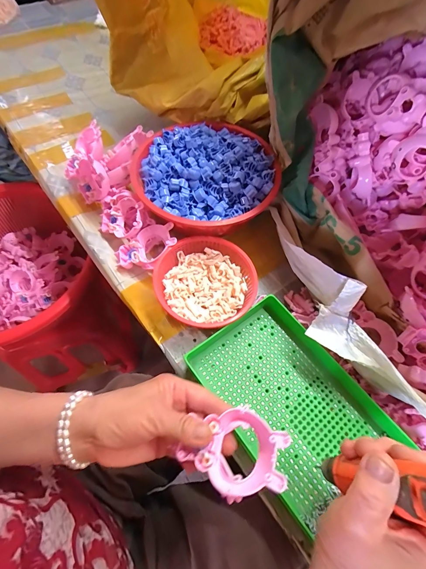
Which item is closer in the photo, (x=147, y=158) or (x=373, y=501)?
(x=373, y=501)

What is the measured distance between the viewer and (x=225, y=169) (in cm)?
43.2

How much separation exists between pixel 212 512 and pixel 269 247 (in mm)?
375

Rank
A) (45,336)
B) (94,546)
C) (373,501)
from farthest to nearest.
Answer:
(45,336), (94,546), (373,501)

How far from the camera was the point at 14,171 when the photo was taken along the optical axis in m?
1.019

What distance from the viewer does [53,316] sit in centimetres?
56.0

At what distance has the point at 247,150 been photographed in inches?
17.41

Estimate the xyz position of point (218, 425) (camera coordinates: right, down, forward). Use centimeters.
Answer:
(0.4, 12.6, 25.0)

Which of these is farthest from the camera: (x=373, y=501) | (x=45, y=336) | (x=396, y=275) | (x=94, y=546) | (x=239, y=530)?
(x=45, y=336)

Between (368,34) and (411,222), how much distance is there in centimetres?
23.8

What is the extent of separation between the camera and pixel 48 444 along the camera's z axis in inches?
9.97

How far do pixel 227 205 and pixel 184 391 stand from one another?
0.894ft

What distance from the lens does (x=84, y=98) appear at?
2.245ft

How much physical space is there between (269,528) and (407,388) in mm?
220

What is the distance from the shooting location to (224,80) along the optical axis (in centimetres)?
44.5

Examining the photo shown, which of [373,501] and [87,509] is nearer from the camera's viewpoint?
[373,501]

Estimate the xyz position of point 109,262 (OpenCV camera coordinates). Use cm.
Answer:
(-15.9, -3.4, 43.2)

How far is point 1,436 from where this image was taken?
25.8cm

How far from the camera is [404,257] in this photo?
383 millimetres

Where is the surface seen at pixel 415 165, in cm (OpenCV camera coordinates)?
(29.4, -17.2, 40.7)

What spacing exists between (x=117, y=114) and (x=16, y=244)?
0.450 metres

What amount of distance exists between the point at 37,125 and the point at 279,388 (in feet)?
2.395

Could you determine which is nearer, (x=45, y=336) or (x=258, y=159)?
(x=258, y=159)
